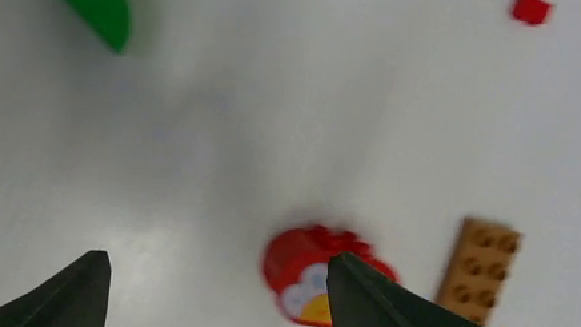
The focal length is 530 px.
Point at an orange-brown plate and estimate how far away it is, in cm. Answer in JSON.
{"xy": [480, 264], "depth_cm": 27.6}
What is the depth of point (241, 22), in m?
0.237
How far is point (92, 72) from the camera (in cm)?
23.3
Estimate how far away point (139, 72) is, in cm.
23.6
